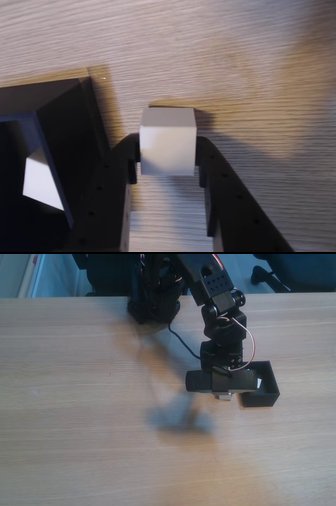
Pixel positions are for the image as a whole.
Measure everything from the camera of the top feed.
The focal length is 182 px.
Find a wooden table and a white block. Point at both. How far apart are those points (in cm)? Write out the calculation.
Wooden table: at (236, 57), depth ≈ 12.5 cm
White block: at (168, 140), depth ≈ 11.5 cm
Gap in the image plane ≈ 7.3 cm
Depth gap = 12.5 - 11.5 = 1.0 cm
Total distance = √(gap in the image plane² + depth gap²) = √(7.3² + 1.0²) = 7.4 cm
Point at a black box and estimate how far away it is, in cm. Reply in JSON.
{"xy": [63, 104], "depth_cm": 12.4}
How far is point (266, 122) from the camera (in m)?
0.13
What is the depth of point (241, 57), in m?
0.12
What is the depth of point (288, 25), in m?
0.11
